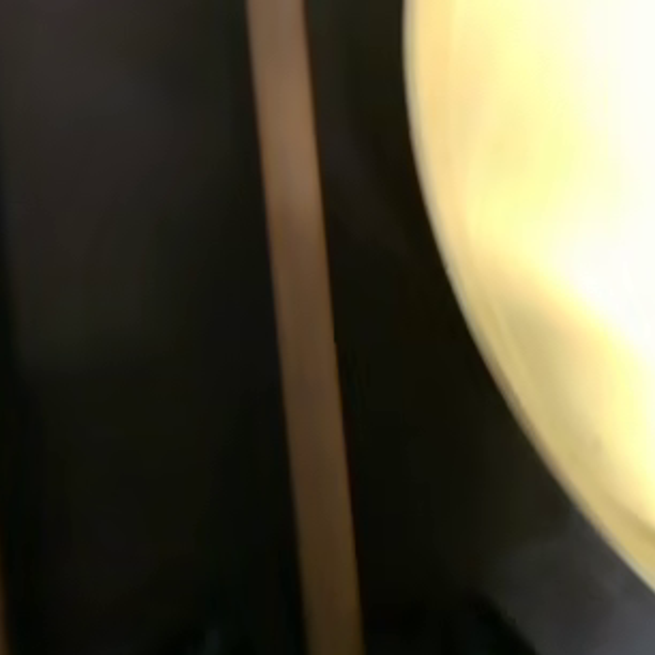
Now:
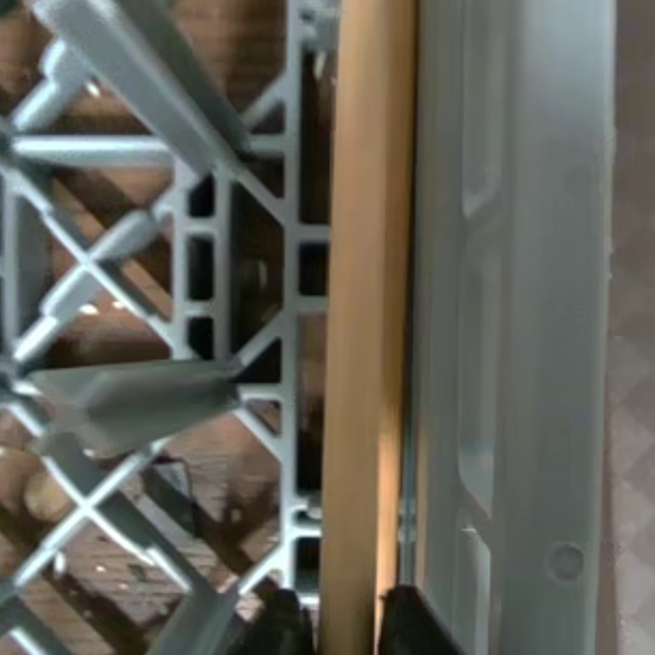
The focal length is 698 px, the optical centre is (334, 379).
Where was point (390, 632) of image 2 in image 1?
on the gripper
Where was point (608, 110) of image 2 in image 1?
moved
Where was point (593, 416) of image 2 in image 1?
moved
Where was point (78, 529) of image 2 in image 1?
out of view
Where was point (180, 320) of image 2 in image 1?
out of view
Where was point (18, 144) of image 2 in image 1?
out of view
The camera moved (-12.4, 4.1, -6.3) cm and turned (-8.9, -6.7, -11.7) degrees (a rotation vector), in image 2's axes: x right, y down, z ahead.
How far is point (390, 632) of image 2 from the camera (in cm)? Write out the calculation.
In image 1: it moves with the camera, so can't triangulate
Depth ≈ 7.9 cm
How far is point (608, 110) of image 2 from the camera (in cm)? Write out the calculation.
In image 1: it moved, so can't triangulate
Depth ≈ 7.2 cm
